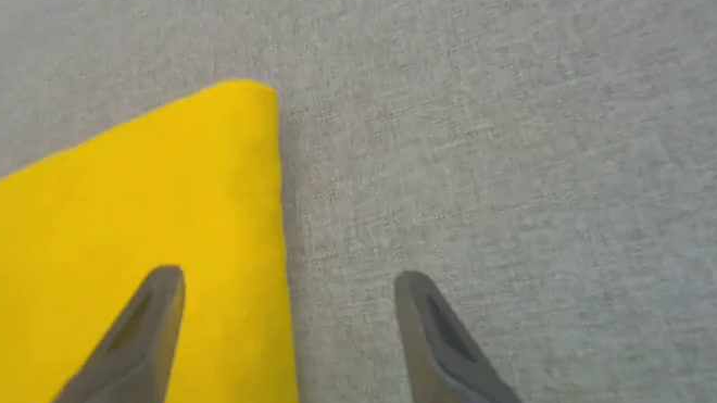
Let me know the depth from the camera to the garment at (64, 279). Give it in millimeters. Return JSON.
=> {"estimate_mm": 152}
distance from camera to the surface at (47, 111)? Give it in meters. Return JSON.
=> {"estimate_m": 0.231}
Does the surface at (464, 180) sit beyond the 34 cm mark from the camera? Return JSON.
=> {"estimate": false}
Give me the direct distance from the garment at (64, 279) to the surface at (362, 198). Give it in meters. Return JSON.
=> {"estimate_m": 0.094}
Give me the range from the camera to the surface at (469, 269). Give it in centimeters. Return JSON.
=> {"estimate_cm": 13.3}
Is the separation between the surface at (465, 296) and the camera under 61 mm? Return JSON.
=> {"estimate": false}
